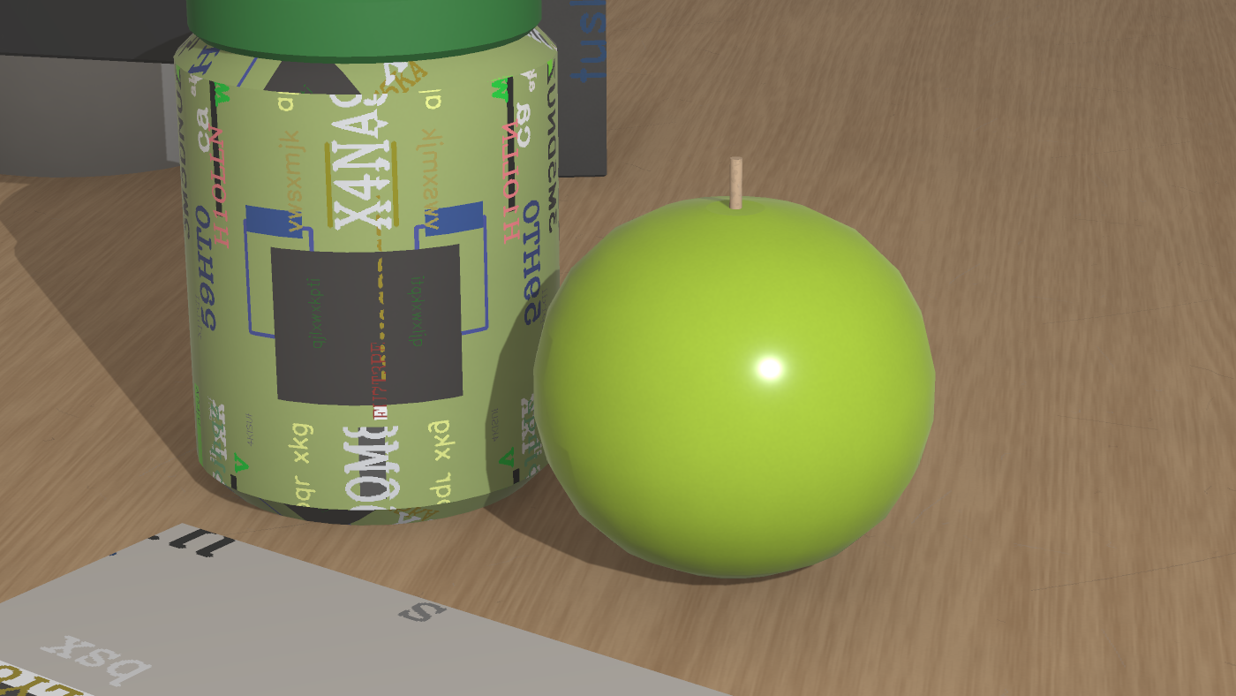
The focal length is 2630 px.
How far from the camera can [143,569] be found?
1.461ft

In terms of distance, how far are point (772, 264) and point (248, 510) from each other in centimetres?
13.9

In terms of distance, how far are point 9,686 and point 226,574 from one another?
1.98 inches

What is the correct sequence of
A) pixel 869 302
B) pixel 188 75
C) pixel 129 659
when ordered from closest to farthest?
1. pixel 129 659
2. pixel 869 302
3. pixel 188 75

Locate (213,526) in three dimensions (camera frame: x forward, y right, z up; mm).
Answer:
(564, -87, -38)

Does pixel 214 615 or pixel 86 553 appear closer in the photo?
pixel 214 615

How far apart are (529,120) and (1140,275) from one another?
248 millimetres

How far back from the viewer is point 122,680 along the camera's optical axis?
40.5 cm

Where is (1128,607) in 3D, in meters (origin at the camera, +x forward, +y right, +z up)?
(0.524, 0.102, -0.052)

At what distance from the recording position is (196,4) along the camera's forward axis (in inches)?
21.46

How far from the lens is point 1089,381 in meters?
0.651

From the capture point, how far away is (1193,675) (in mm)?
495

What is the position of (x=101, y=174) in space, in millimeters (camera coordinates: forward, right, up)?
(837, -165, 55)

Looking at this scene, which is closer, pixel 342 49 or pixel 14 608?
pixel 14 608

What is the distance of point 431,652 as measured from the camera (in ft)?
1.359

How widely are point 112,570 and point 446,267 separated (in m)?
0.124

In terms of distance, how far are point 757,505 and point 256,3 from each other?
0.471 feet

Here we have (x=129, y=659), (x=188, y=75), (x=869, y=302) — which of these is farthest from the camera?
(x=188, y=75)

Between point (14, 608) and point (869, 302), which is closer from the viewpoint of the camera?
point (14, 608)

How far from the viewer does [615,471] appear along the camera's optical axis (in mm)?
508

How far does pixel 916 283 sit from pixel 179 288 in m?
0.204

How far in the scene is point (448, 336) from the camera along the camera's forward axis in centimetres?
54.9

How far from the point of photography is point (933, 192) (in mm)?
816
